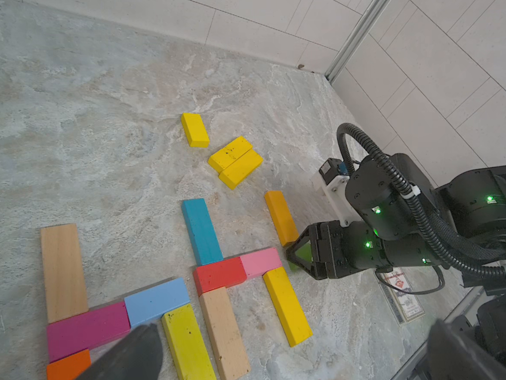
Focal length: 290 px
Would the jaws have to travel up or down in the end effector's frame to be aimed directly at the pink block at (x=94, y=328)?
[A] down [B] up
A
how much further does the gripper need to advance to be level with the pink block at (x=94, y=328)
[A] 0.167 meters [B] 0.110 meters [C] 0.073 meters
B
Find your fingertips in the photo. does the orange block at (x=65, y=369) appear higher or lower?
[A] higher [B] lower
B
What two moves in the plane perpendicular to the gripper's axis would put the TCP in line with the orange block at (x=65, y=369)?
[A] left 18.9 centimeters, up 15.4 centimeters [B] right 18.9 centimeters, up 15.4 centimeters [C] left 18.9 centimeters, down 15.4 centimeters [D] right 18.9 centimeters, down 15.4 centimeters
C
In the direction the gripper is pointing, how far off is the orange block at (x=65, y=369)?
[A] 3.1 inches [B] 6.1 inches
A
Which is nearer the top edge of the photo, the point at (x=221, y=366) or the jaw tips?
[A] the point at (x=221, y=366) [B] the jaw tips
B
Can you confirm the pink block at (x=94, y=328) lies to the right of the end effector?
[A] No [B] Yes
A
